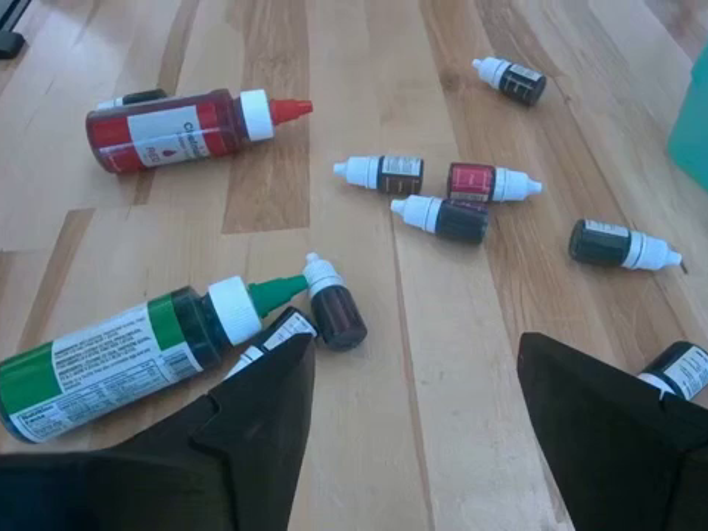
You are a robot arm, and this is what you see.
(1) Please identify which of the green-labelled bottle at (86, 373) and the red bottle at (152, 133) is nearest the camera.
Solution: The green-labelled bottle
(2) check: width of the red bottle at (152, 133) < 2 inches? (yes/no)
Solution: Yes
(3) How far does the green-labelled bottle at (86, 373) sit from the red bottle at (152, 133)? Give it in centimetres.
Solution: Roughly 13.9 centimetres
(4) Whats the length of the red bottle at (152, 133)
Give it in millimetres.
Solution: Roughly 122 millimetres
